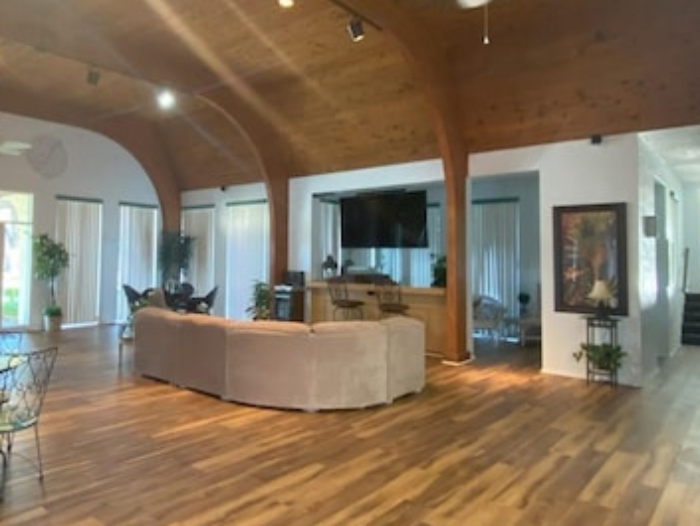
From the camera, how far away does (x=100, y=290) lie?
9984mm

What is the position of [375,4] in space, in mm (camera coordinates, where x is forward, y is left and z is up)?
(5507, -214, 2668)

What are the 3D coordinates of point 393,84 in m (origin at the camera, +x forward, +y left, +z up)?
(7.34, -0.51, 2.43)

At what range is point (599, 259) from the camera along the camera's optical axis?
707 centimetres

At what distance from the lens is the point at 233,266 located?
10.9 metres

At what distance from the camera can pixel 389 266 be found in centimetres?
1152

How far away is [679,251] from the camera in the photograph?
34.4 ft

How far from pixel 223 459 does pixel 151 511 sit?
840 mm

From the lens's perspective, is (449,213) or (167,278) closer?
(449,213)

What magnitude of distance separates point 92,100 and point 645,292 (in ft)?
28.4

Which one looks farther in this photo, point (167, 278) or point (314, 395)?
point (167, 278)

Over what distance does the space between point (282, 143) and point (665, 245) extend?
19.3ft

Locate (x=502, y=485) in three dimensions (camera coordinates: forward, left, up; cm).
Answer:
(372, -90, -139)

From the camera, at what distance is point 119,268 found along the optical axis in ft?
34.2

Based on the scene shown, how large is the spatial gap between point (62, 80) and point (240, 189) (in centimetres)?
403

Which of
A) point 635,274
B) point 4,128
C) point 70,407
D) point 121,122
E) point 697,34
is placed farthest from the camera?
point 121,122

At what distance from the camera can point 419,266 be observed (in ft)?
38.1

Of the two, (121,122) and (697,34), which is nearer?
(697,34)

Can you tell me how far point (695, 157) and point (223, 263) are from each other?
312 inches

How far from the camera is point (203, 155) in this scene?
1030 centimetres

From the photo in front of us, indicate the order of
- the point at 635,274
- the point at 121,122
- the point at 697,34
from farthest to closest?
the point at 121,122, the point at 635,274, the point at 697,34

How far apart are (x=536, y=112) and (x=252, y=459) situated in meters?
5.52

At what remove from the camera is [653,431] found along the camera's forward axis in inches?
203
